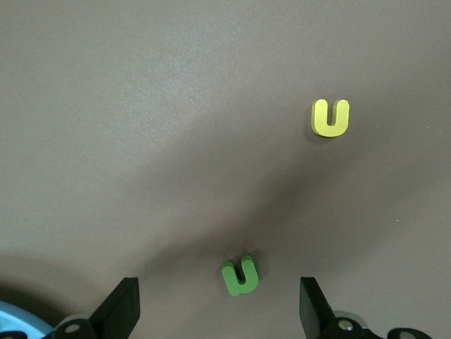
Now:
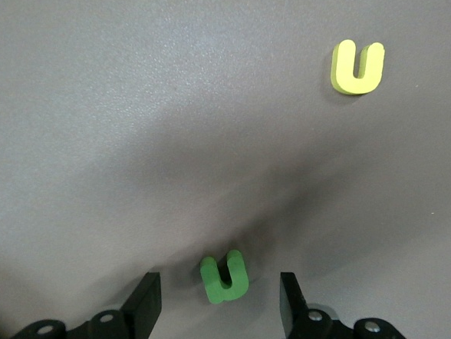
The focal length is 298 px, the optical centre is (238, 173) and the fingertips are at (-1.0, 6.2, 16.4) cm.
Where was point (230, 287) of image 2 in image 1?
[244, 283]
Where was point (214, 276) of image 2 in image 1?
[232, 275]
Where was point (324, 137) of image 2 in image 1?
[310, 166]
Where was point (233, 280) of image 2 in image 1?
[246, 278]
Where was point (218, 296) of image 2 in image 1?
[235, 290]
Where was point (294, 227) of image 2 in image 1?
[291, 235]
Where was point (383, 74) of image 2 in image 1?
[349, 123]
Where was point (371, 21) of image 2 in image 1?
[338, 83]
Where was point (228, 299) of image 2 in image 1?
[244, 292]
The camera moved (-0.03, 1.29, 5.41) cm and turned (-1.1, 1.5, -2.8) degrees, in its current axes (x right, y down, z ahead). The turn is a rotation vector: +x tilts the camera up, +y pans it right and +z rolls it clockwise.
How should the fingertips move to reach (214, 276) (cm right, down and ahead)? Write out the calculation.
Same point in image 1: (232, 275)
Lens distortion: small
Corrected for the turn = (232, 275) rotated by (1.1, -1.5, 2.8) degrees = (219, 268)
Shift in y = 268 - 276 = -8 px, too small to triangulate
Depth by eye ≈ 15.4 cm
Right of the camera = (x - centre x) * depth / focal length = (214 - 238) * 15.4 / 298 = -1.2 cm
Down from the camera = (y - centre y) * depth / focal length = (276 - 173) * 15.4 / 298 = 5.3 cm
Offset = (right, down, depth) - fingertips = (-1.2, 5.3, 15.4) - (-1.0, 6.2, 16.4) = (-0.2, -0.9, -1.0) cm
Between the fingers? yes
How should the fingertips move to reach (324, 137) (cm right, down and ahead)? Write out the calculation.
Same point in image 1: (310, 166)
Lens distortion: small
Corrected for the turn = (310, 166) rotated by (1.1, -1.5, 2.8) degrees = (302, 164)
Shift in y = 164 - 137 = 27 px
Pixels from centre = 164 - 173 = -9 px
Depth = (focal length * move down - pixels from centre * move ahead) / shift = (298 * 1.29 - (-9) * 5.41) / 27 = (384.42 - (-48.69)) / 27 = 433.11 / 27 = 16.0 cm
Right of the camera = (x - centre x) * depth / focal length = (324 - 238) * 16.0 / 298 = 4.6 cm
Down from the camera = (y - centre y) * depth / focal length = (137 - 173) * 16.0 / 298 = -1.9 cm
Offset = (right, down, depth) - fingertips = (4.6, -1.9, 16.0) - (-1.0, 6.2, 16.4) = (5.6, -8.1, -0.4) cm
Between the fingers? no
